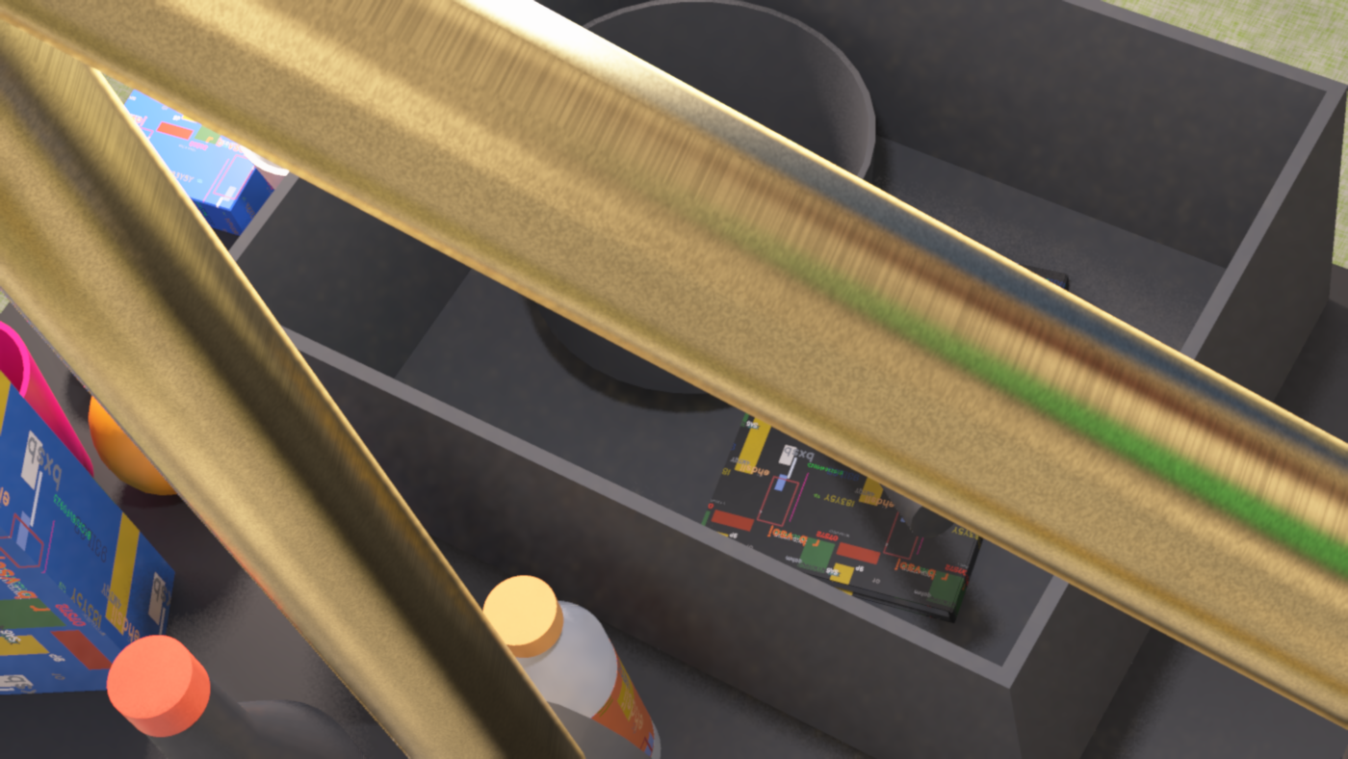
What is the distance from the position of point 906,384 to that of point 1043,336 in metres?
0.03

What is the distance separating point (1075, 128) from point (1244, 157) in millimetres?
88

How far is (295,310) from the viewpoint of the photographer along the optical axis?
1.10 metres

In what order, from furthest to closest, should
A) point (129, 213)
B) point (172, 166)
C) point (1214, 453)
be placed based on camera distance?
1. point (172, 166)
2. point (129, 213)
3. point (1214, 453)

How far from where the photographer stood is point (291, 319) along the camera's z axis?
3.612 ft

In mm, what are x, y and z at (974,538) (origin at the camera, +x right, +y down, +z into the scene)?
(137, 73, 1082)

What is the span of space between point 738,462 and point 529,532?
0.12 m

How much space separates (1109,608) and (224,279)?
50.6 centimetres

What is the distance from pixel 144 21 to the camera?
0.41 m

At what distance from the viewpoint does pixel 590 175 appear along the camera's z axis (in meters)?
0.41

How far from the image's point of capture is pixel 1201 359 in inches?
37.16

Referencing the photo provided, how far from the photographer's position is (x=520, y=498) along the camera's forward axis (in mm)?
1021

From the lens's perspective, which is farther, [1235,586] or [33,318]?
[33,318]

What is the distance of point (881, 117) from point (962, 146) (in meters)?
0.05

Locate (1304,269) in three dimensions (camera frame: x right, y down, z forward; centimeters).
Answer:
(27.8, -4.9, 105.0)

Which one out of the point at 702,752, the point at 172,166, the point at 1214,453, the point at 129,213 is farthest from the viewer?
the point at 172,166

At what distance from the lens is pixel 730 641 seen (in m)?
1.03

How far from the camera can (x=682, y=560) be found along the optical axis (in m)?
0.97

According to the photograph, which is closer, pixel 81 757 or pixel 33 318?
pixel 33 318

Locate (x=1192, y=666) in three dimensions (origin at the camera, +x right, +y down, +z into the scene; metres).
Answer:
(0.229, 0.126, 1.050)

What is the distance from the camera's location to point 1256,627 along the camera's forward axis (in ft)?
1.43

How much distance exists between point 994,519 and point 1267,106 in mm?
627
